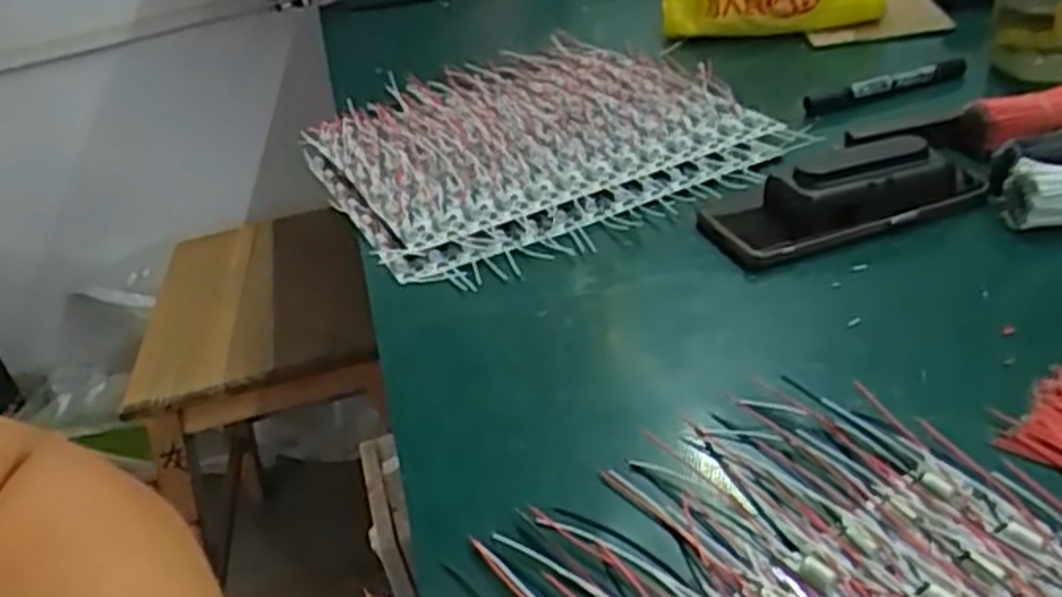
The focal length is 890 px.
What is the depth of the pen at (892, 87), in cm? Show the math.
Edge pixels: (803, 108), (965, 64)
Physical span across the line of sight ~ 13.1 cm
Span in the image = sqrt((965 - 803)**2 + (108 - 64)**2) = 168 px
Depth = focal length * physical span / span in the image = 890 * 13.1 / 168 = 69.4 cm
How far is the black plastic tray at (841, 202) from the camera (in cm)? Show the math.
Edge pixels: (706, 237), (958, 163)
Physical span across the line of sight ~ 15.9 cm
Span in the image = sqrt((958 - 706)**2 + (237 - 163)**2) = 263 px
Depth = focal length * physical span / span in the image = 890 * 15.9 / 263 = 53.8 cm
